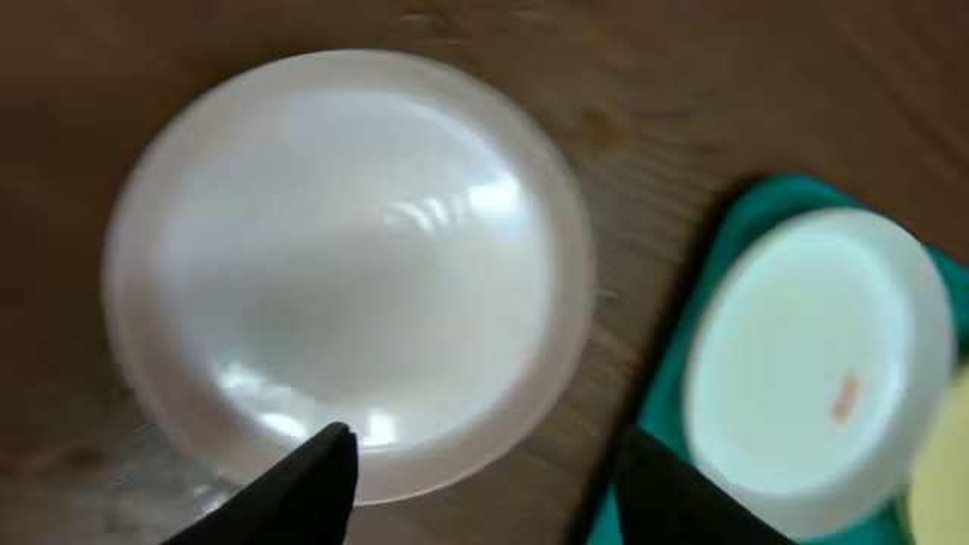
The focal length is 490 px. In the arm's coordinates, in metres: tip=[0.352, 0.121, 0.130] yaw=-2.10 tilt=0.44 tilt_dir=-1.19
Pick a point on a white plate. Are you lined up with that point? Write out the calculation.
White plate: pixel (348, 279)
Spot straight below the gripper: (399, 315)
Gap right in the picture ≈ -0.023 m
Gap up in the picture ≈ 0.017 m
Picture right, in the arm's axes = (cos(yaw), sin(yaw)) = (cos(-2.10), sin(-2.10)) = (-0.505, -0.863)
Picture up, in the arm's axes = (-sin(yaw), cos(yaw)) = (0.863, -0.505)
Move = gap right × picture right + gap up × picture up = -0.023 × (-0.505, -0.863) + 0.017 × (0.863, -0.505) = (0.026, 0.011) m
New position = tip + move = (0.352, 0.121) + (0.026, 0.011) = (0.378, 0.132) m
Length of the move = √(0.026² + 0.011²) = 0.028 m
Lined up (within 0.02 m)? 0.028 ≥ 0.02, so no
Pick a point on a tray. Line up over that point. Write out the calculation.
Tray: pixel (785, 196)
Spot straight below the gripper: (399, 315)
Gap right in the picture ≈ 0.205 m
Gap up in the picture ≈ 0.059 m
Picture right, in the arm's axes = (cos(yaw), sin(yaw)) = (cos(-2.10), sin(-2.10)) = (-0.505, -0.863)
Picture up, in the arm's axes = (-sin(yaw), cos(yaw)) = (0.863, -0.505)
Move = gap right × picture right + gap up × picture up = 0.205 × (-0.505, -0.863) + 0.059 × (0.863, -0.505) = (-0.053, -0.207) m
New position = tip + move = (0.352, 0.121) + (-0.053, -0.207) = (0.299, -0.086) m
Length of the move = √((-0.053)² + (-0.207)²) = 0.214 m
Lined up before the move (within 0.02 m)? 0.214 ≥ 0.02, so no
